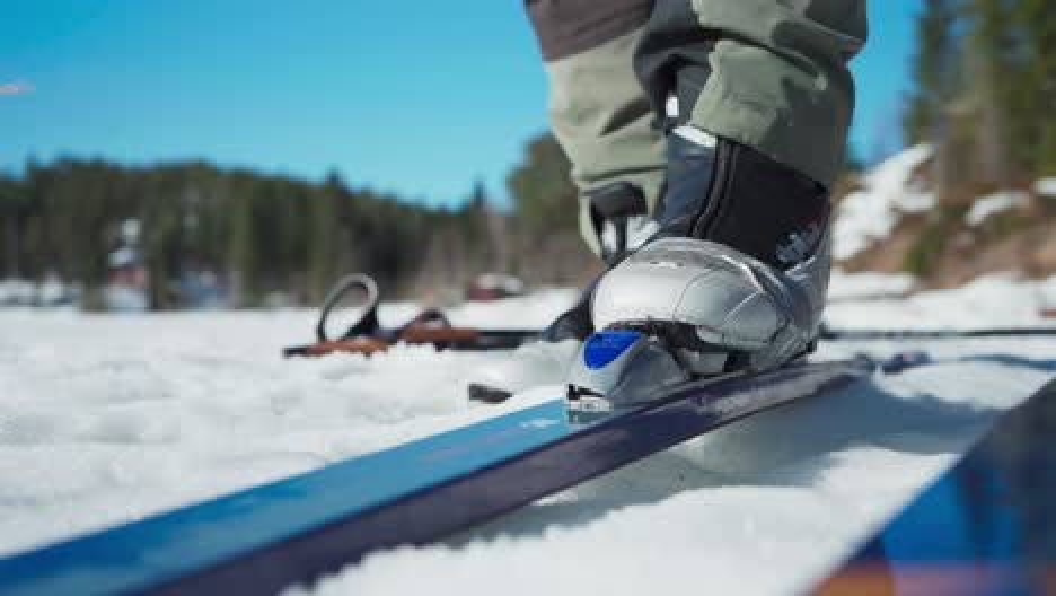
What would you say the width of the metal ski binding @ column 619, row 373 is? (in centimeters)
The width of the metal ski binding @ column 619, row 373 is 4.9 centimeters.
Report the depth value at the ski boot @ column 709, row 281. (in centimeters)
The range from the camera to the ski boot @ column 709, row 281 is 83.9 centimeters.
